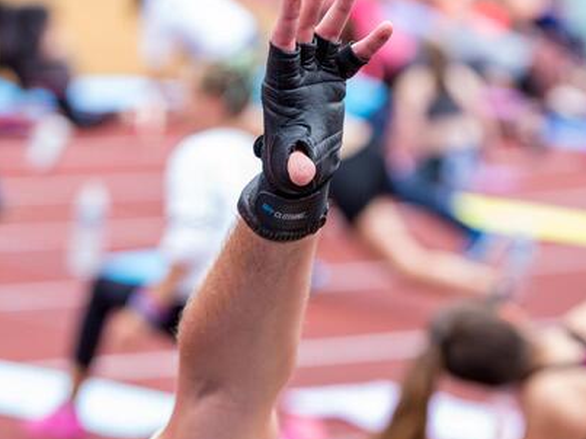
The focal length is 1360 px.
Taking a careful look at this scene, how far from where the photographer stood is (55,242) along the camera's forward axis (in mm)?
8615

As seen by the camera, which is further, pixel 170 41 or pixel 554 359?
pixel 170 41

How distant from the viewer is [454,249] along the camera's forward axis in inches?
376

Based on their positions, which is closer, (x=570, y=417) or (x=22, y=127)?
(x=570, y=417)

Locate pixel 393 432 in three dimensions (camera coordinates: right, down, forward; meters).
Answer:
(0.27, 0.58, 3.69)

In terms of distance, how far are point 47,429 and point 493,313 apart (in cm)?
231

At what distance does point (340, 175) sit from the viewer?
7.00 m

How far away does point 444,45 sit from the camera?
11.1 m

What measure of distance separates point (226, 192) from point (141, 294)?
0.61 metres

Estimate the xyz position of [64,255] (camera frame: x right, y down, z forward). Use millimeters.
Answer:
(-1401, 219, 8365)

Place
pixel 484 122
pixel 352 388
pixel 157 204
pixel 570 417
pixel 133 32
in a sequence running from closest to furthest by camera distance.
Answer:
pixel 570 417
pixel 352 388
pixel 157 204
pixel 484 122
pixel 133 32

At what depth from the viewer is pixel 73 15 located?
16.6 meters

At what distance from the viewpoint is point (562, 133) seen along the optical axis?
45.7 ft

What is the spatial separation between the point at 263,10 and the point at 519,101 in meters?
5.93

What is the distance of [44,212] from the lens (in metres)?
9.16

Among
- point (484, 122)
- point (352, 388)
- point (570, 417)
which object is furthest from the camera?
point (484, 122)

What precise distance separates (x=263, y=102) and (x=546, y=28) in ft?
45.3

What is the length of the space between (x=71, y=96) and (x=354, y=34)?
4988mm

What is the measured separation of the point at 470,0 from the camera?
13.9m

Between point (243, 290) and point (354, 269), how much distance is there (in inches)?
269

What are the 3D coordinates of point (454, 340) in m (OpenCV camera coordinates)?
(0.46, 0.35, 3.88)

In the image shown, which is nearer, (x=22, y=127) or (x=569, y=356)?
(x=569, y=356)

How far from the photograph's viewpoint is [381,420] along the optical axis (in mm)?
6190
